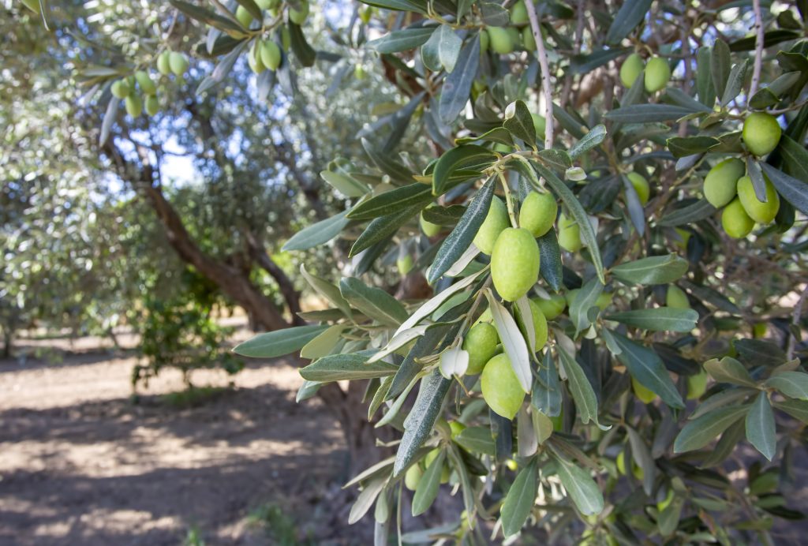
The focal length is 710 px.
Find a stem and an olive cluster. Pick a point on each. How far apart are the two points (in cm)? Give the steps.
Stem: at (508, 200), depth ~ 25.8 cm
Olive cluster: at (740, 183), depth ~ 33.1 cm
Gap across the image ~ 11.9 cm
Depth gap = 33.1 - 25.8 = 7.3 cm
Total distance = sqrt(gap across the image**2 + depth gap**2) = sqrt(11.9**2 + 7.3**2) = 14.0 cm
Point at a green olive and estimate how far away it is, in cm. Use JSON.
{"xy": [514, 263], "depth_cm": 24.1}
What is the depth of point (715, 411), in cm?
36.9
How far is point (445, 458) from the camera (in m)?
0.415
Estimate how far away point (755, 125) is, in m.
0.317
